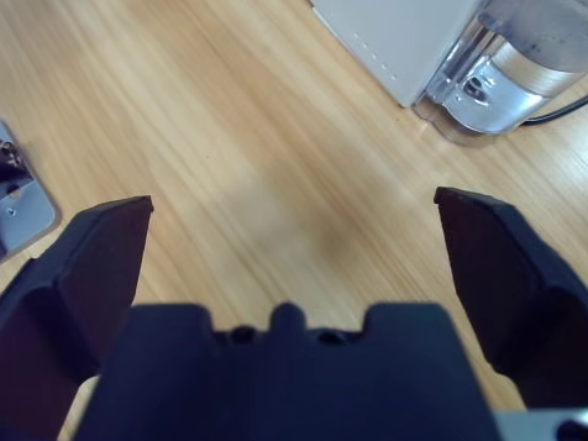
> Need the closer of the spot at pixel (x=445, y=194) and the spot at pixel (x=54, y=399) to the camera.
spot at pixel (x=54, y=399)
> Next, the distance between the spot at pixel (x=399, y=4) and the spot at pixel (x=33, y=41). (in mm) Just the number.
302
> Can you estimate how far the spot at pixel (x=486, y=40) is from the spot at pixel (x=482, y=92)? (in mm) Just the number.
39
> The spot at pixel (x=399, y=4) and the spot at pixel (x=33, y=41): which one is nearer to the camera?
spot at pixel (x=399, y=4)
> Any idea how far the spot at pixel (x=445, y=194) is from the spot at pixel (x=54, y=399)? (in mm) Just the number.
117
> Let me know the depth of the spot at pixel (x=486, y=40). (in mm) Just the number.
214
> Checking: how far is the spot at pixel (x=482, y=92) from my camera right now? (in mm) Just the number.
245
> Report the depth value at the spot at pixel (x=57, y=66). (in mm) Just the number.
304
